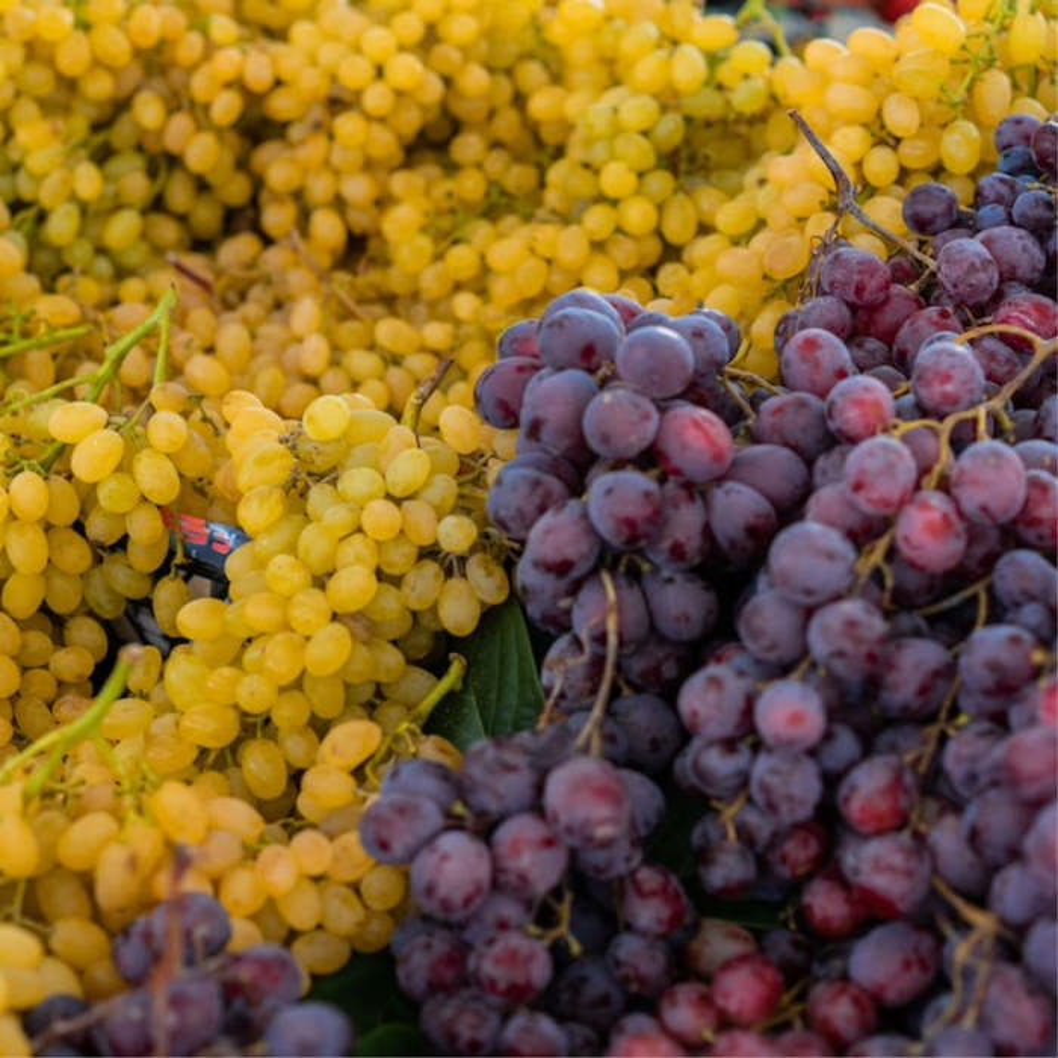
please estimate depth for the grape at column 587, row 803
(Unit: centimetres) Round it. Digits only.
54
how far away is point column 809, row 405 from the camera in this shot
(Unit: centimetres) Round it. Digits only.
60
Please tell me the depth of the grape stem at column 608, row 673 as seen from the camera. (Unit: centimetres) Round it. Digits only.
56
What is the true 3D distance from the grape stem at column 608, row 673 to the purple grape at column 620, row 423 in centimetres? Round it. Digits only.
7
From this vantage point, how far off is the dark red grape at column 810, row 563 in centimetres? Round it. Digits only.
54
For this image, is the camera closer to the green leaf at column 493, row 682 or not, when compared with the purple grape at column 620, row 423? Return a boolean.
False
